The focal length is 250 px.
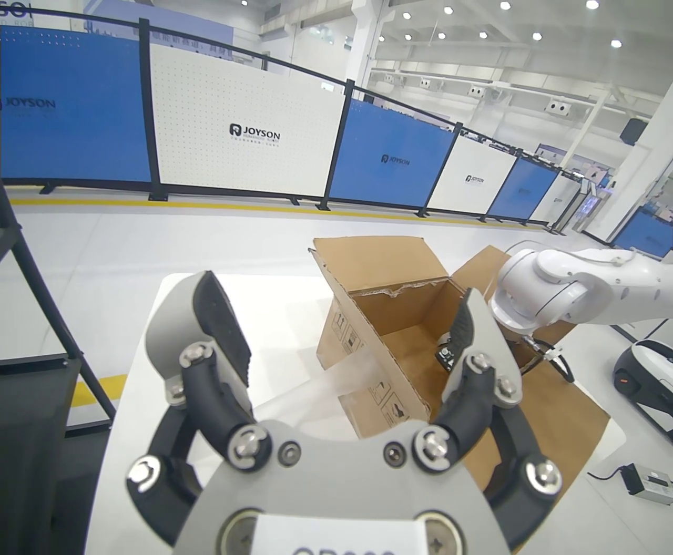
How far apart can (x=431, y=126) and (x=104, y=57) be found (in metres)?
2.738

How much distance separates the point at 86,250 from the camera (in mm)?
1375

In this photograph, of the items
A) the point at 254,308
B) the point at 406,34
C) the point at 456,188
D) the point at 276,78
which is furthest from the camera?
the point at 406,34

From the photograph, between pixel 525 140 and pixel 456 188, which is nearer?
pixel 456 188

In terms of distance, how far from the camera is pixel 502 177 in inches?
137.56

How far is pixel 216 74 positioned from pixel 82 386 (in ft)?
6.654

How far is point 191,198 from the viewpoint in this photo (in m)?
2.192

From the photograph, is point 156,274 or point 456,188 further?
point 456,188

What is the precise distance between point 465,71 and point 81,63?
19.285 feet

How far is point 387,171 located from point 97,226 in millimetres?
2579

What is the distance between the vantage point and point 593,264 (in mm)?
318

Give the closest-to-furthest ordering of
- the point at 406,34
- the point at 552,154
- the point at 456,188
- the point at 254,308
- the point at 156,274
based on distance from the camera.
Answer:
the point at 254,308, the point at 156,274, the point at 456,188, the point at 406,34, the point at 552,154

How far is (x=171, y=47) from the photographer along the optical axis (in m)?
1.503

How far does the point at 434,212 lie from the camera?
11.606ft

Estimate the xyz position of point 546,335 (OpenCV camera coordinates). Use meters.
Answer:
(0.373, 0.105, 0.444)

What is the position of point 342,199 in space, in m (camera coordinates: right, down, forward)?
(0.009, -0.870, 2.792)

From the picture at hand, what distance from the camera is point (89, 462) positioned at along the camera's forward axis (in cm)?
65.8

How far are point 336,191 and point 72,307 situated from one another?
227.8 centimetres

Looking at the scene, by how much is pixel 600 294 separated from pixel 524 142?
6.824 metres

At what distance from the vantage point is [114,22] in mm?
1308

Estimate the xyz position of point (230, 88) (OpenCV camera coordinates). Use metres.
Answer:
(-0.830, -1.401, 1.785)

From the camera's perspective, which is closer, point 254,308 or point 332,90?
point 254,308

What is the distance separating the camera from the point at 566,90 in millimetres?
4640
